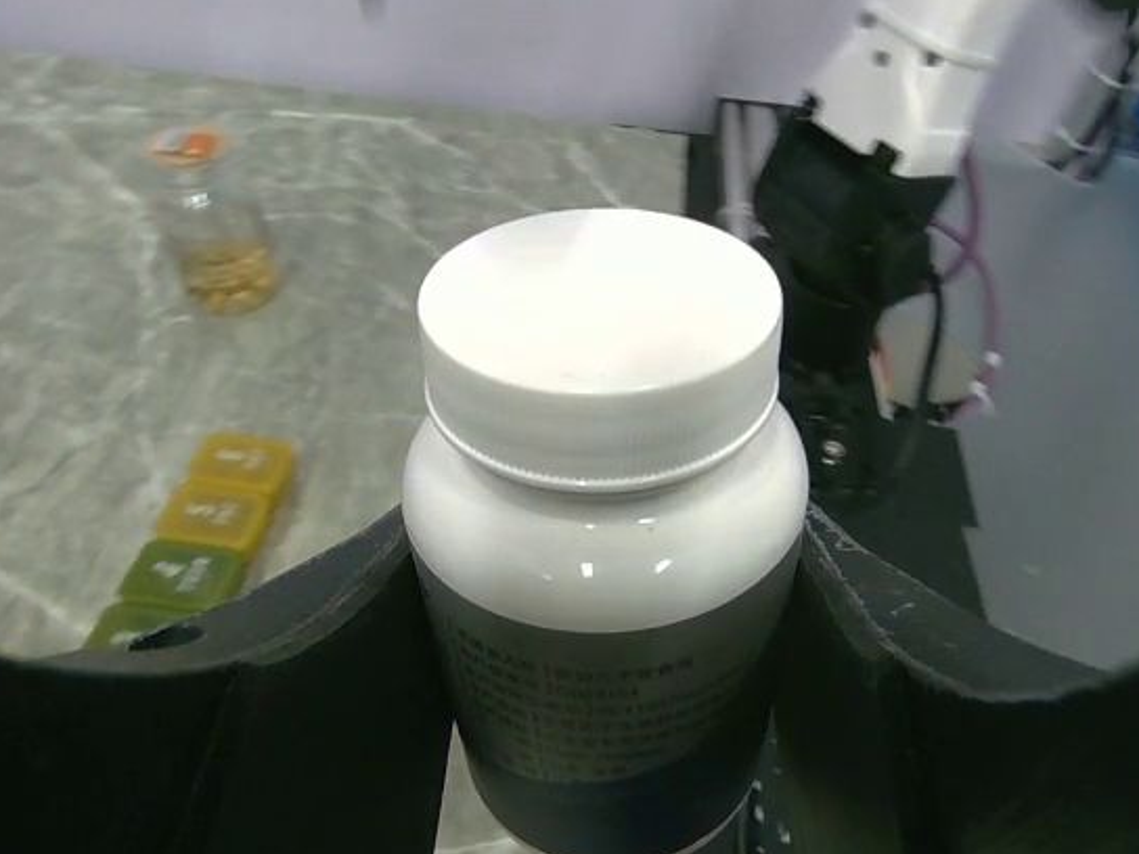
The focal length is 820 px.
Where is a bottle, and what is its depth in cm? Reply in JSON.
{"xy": [214, 231], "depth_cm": 42.7}
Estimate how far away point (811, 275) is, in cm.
41.6
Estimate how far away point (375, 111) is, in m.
0.62
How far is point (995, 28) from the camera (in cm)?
32.9
